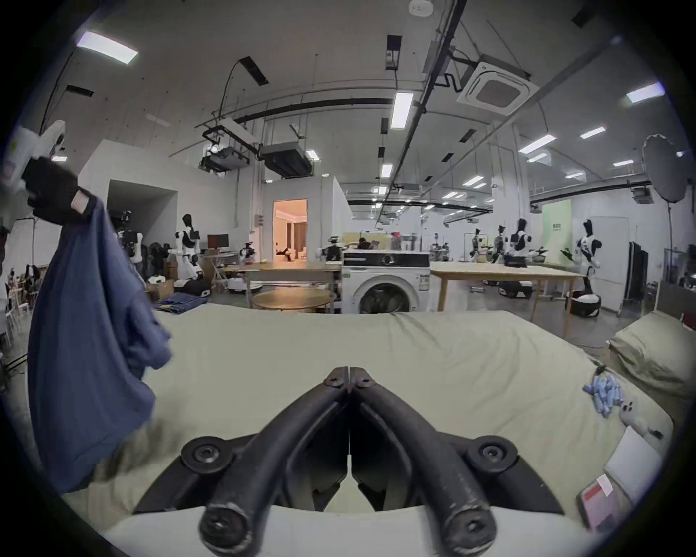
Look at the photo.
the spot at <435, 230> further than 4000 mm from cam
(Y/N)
Y
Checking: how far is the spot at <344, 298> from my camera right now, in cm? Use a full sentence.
Looking through the camera, the spot at <344, 298> is about 135.2 cm away.
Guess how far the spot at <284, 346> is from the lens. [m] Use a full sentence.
The spot at <284, 346> sits 0.614 m from the camera.
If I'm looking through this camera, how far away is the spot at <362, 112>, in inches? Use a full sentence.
The camera is separated from the spot at <362, 112> by 203.9 in.
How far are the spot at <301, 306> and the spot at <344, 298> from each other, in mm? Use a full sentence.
The actual distance between the spot at <301, 306> and the spot at <344, 298> is close to 390 mm.
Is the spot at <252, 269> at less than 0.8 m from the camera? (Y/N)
N
